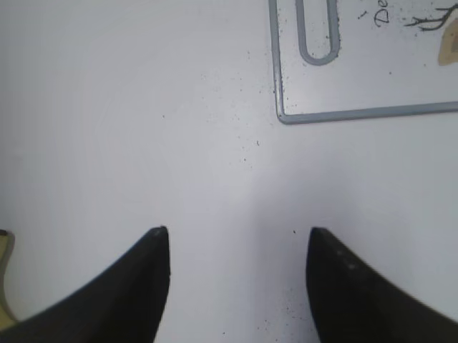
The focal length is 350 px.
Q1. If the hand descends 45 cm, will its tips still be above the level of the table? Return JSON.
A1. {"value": false}

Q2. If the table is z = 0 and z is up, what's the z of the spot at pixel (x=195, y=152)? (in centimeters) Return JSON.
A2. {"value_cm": 0.0}

